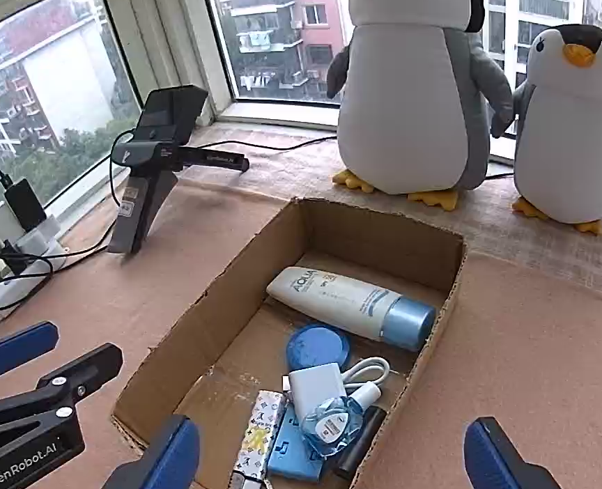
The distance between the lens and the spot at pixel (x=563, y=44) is 306 mm.
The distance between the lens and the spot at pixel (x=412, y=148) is 432 mm.
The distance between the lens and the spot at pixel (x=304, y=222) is 409 mm.
